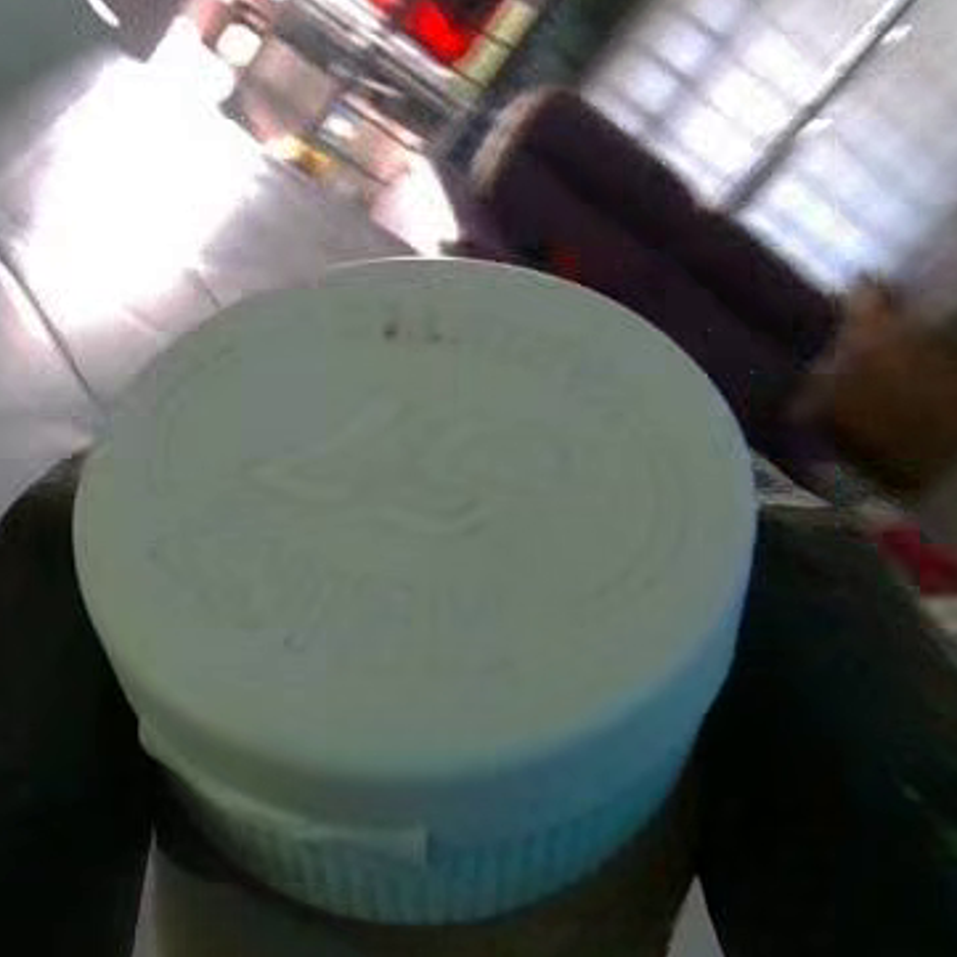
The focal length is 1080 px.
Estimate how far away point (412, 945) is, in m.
0.066
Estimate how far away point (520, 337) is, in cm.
7.3
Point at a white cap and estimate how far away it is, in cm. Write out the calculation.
Location: (417, 520)
Endpoints: (137, 709), (743, 449)
Size in pixels = sqrt((743 - 137)^2 + (709 - 449)^2) = 659 px
Actual size ≈ 4.0 cm
Distance = focal length * actual size / size in pixels = 1080 * 4.0 / 659 = 6.6 cm
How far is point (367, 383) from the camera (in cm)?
7.1
